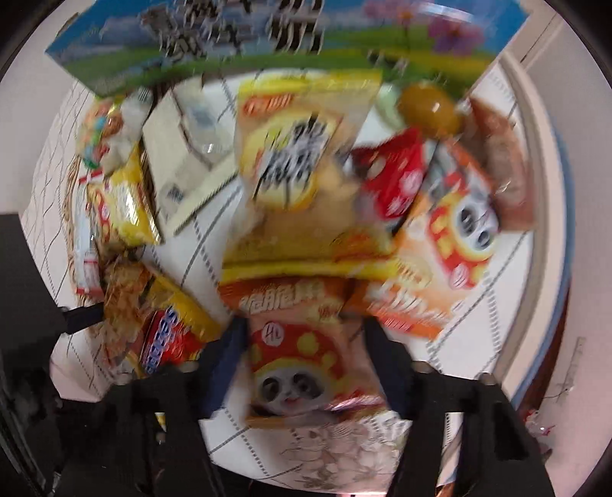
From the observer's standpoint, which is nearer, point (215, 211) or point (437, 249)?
point (437, 249)

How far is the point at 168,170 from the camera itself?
0.439 feet

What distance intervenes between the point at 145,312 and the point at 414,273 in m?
0.186

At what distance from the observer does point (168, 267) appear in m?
0.159

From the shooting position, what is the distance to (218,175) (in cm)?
13.5

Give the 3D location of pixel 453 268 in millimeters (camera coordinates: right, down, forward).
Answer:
(80, 6, 110)

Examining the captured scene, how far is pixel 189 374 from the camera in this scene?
7.1cm

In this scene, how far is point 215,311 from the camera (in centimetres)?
15.2

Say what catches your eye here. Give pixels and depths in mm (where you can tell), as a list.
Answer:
- orange panda snack packet (294,351): 107 mm
- blue milk carton box (267,34)
- round golden sweet (428,107): 110 mm

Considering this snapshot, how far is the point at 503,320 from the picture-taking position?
5.07 inches

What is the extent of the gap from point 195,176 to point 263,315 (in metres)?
0.097

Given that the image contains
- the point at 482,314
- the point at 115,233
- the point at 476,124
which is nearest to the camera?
the point at 476,124

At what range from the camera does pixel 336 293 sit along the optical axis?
115 millimetres

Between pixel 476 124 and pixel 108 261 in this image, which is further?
pixel 108 261

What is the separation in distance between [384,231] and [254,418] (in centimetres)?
12.0

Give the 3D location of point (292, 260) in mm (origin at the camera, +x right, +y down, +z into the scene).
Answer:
(-6, 1, 116)

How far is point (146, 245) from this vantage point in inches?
6.37

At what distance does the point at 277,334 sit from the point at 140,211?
0.480ft
